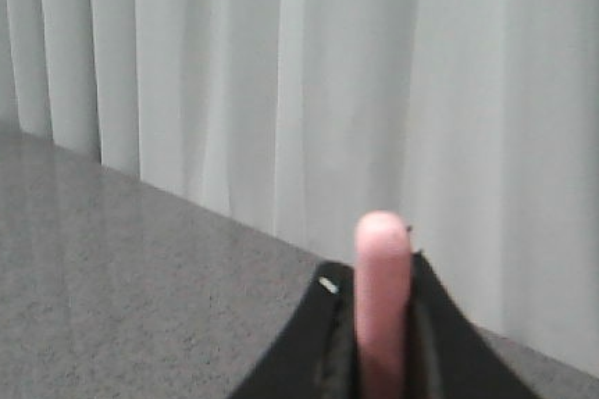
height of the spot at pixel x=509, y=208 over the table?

0.139 m.

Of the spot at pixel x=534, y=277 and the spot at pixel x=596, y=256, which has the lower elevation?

The spot at pixel x=534, y=277.

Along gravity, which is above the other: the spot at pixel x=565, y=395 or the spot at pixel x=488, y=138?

The spot at pixel x=488, y=138.

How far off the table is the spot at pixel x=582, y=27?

0.319 m.

